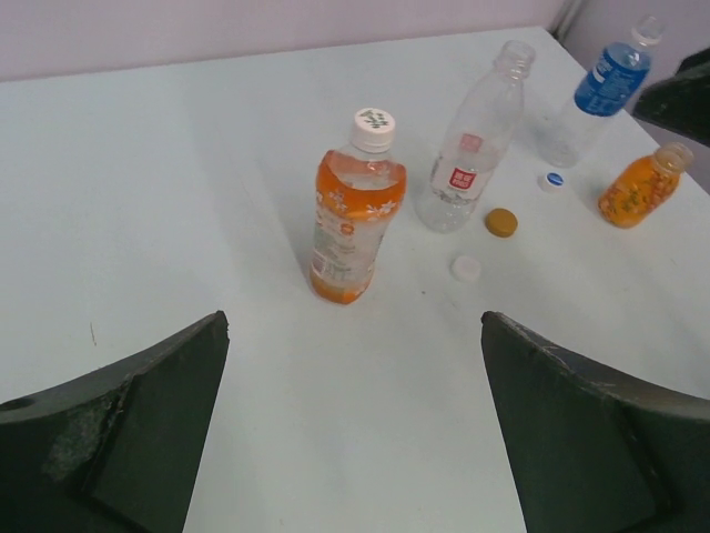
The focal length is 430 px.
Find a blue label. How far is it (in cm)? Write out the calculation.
Location: (610, 83)
Edges: (589, 71), (628, 99)
Size in the image = sqrt((628 - 589)**2 + (99 - 71)**2) = 48 px
True size ~ 5.9 cm
Depth = focal length * true size / size in the image = 430 * 5.9 / 48 = 52.9 cm
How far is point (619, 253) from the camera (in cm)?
57.2
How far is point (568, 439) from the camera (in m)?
0.088
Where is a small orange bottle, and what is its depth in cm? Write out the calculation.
Location: (649, 180)
Edges: (629, 166), (663, 200)
Size in the image = sqrt((663 - 629)**2 + (200 - 166)**2) = 48 px
True size ~ 6.0 cm
Depth = focal length * true size / size in the image = 430 * 6.0 / 48 = 53.8 cm
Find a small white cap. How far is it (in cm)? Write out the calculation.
Location: (373, 128)
Edges: (369, 152), (377, 109)
Size in the image = sqrt((377 - 369)**2 + (152 - 109)**2) = 44 px
True size ~ 3.2 cm
Depth = focal length * true size / size in the image = 430 * 3.2 / 44 = 31.3 cm
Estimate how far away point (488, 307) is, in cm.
49.6
